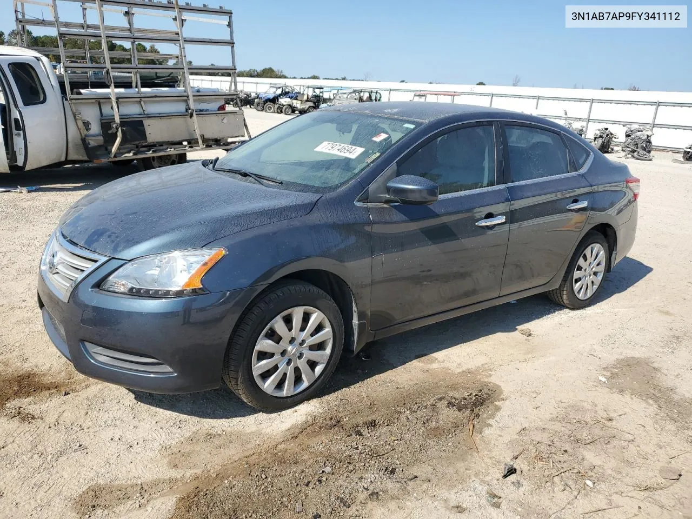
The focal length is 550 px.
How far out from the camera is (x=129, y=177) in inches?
160

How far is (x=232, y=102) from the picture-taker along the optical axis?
11344mm

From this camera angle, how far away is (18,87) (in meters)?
8.27

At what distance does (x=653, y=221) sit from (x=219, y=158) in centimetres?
733

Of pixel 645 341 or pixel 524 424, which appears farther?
pixel 645 341

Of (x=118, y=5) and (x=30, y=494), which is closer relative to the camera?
(x=30, y=494)

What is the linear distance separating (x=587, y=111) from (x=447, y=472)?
77.1ft

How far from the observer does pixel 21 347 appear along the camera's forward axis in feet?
12.3

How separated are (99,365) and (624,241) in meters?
4.69

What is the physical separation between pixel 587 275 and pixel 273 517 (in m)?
3.76

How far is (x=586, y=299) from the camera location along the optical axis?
5.10 m

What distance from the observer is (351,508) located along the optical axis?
98.3 inches

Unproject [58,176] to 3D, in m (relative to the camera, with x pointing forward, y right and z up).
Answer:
(10.33, -5.44, 1.57)

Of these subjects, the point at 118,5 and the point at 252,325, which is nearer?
the point at 252,325

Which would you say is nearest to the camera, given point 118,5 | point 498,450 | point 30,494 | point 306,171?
point 30,494

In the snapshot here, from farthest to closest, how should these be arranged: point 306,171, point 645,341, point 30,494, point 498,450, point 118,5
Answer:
point 118,5 > point 645,341 > point 306,171 > point 498,450 > point 30,494

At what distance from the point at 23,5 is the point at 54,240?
9899 millimetres

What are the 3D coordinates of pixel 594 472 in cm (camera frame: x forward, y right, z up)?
(285, 130, -111)

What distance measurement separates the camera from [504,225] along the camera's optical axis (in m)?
3.99

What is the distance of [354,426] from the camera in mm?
3117

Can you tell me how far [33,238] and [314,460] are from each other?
4901 millimetres

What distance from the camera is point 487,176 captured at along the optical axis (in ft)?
13.1

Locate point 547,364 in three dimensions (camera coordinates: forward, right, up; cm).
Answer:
(404, 149, -77)
